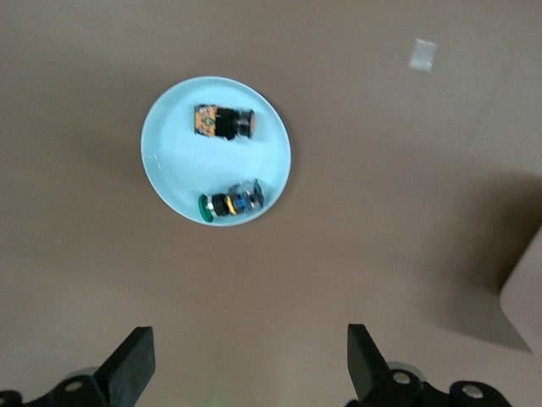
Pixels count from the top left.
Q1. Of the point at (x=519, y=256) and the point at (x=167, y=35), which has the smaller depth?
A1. The point at (x=167, y=35).

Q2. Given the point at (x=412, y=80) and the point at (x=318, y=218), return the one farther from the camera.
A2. The point at (x=318, y=218).

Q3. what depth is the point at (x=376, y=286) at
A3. Approximately 48.1cm.

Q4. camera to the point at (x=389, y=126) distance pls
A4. Approximately 39.9cm.

